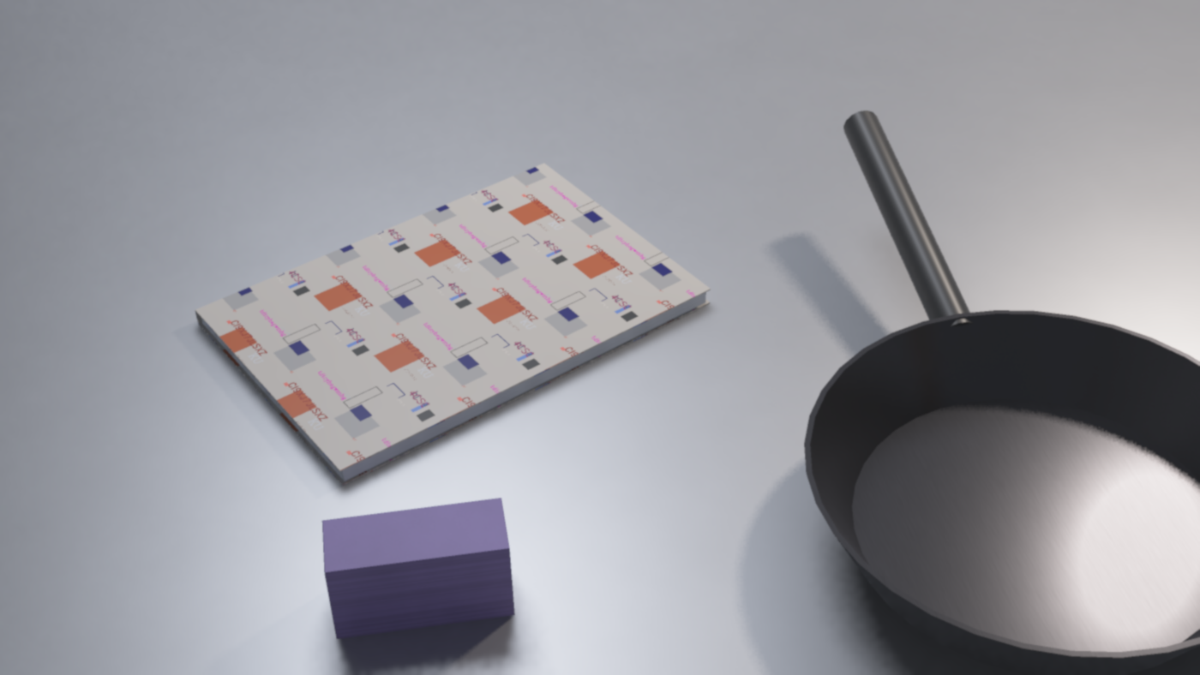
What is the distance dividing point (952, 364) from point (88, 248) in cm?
53.4

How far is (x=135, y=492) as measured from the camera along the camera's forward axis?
2.795 feet

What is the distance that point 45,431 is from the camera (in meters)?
0.890

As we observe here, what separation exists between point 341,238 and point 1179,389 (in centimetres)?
50.4

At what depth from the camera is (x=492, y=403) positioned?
89.5 cm

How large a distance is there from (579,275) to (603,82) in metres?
0.242

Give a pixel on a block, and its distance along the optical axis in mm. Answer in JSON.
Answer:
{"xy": [417, 568], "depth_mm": 752}

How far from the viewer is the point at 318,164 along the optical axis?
1.089 metres

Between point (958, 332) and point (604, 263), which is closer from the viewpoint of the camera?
point (958, 332)

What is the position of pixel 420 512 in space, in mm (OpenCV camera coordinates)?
(-85, 83, 772)

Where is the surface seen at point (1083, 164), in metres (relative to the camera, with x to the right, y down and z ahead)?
(0.319, -0.115, 1.074)

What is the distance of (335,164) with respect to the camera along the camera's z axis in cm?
108.9

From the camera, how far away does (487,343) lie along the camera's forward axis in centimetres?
92.3

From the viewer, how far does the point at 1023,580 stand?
789 mm

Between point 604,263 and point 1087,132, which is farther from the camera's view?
point 1087,132

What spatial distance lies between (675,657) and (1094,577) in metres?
0.209

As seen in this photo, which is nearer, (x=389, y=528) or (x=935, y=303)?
(x=389, y=528)

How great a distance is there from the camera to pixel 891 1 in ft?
4.102
